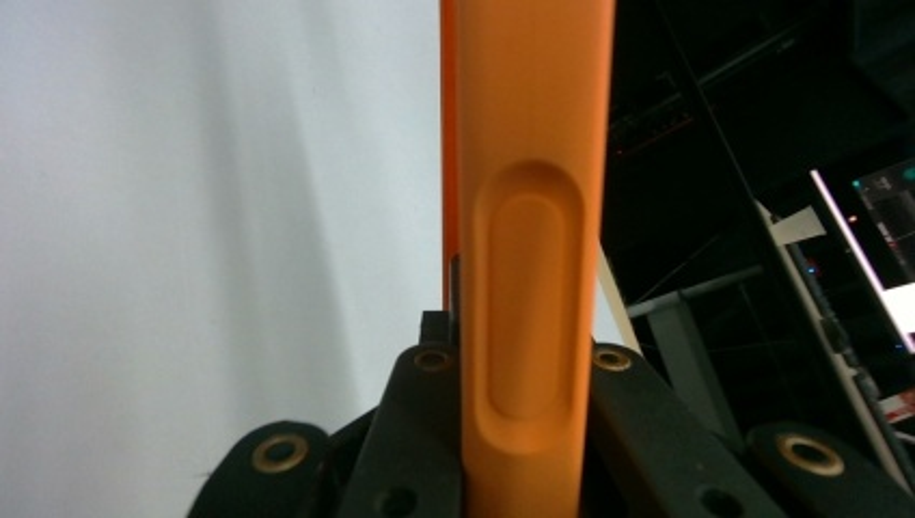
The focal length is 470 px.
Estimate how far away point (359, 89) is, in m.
0.30
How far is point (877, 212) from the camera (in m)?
1.28
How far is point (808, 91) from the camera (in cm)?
150.5
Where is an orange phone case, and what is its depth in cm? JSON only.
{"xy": [531, 42], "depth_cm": 3.9}
